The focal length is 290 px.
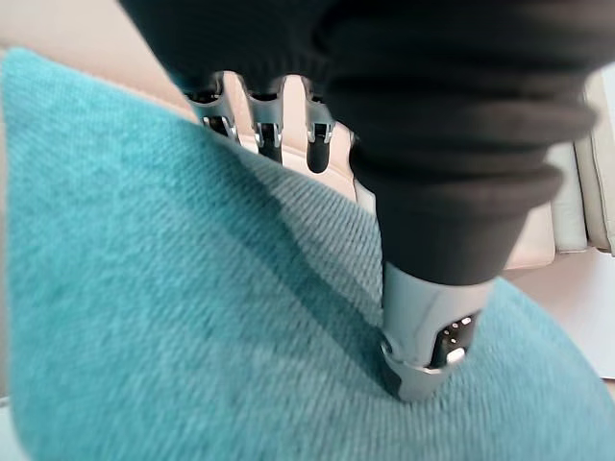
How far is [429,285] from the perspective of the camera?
0.213 ft

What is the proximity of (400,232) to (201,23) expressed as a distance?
0.058m

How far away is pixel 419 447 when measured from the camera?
0.266 ft

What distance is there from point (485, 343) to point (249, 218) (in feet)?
0.317

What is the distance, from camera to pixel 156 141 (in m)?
0.103

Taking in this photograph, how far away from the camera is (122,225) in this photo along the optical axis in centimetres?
8.8

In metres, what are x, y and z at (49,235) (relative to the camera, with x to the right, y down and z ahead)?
(-0.069, -0.001, 0.076)

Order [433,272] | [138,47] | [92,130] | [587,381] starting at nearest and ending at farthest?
[433,272] → [92,130] → [587,381] → [138,47]

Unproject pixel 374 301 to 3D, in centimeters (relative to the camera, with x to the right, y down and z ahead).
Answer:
(2.0, 2.2, 10.2)

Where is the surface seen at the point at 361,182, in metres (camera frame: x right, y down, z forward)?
(0.010, -0.012, 0.061)

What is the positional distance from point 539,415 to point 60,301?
5.90 inches

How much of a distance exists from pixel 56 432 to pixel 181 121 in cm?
9.9

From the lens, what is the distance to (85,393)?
68 millimetres

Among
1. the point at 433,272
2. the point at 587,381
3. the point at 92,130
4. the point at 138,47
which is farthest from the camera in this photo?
the point at 138,47

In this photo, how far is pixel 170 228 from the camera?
0.091 meters

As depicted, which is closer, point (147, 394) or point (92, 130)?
point (147, 394)

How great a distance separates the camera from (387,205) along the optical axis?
0.192 feet

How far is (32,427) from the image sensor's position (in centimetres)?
6.4

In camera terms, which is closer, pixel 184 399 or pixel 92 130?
pixel 184 399

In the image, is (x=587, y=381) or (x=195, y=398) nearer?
(x=195, y=398)

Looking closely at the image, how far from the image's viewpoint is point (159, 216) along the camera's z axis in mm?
92

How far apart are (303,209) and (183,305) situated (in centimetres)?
5.3

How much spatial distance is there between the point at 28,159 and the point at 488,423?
0.177m
